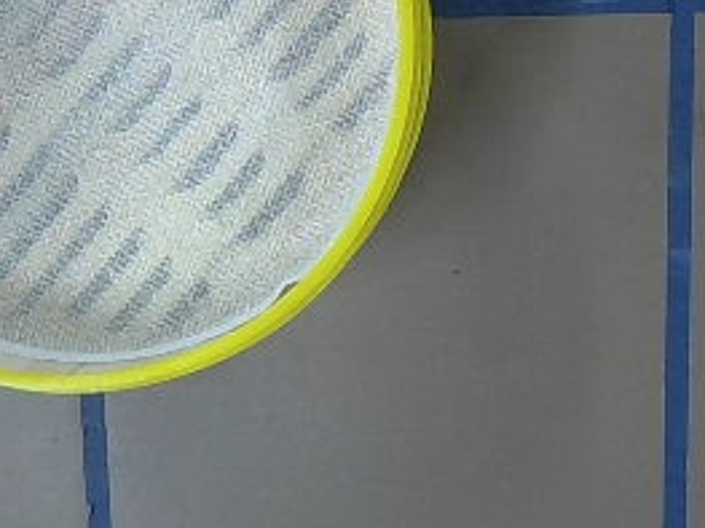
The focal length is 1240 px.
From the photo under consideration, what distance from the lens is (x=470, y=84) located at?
494 mm

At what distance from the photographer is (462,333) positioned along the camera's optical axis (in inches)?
20.28

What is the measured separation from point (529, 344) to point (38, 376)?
0.661ft

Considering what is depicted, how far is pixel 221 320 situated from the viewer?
425 millimetres

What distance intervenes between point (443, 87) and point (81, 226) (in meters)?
0.155

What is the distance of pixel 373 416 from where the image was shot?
0.525 meters

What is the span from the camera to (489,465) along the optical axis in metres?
0.525

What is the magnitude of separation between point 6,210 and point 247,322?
0.318 ft

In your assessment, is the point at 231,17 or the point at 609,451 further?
the point at 609,451

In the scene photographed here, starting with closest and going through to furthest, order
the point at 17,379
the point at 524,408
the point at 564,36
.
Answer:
the point at 17,379, the point at 564,36, the point at 524,408

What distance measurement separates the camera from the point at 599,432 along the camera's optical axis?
1.701ft

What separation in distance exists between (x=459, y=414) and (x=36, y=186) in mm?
199

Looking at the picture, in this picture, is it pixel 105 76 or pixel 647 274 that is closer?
pixel 105 76

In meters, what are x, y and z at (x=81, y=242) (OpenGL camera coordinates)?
(-0.091, 0.008, -0.430)

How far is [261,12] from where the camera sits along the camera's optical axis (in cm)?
40.9

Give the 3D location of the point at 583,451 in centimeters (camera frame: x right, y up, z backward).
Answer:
(9.7, -7.9, -52.1)

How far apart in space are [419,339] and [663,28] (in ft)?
0.531

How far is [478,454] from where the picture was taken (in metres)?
0.525

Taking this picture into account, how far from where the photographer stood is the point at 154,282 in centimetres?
43.0

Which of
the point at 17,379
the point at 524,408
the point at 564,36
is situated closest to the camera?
the point at 17,379

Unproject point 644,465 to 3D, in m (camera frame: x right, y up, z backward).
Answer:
(0.123, -0.085, -0.519)

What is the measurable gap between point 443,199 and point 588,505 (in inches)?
5.71
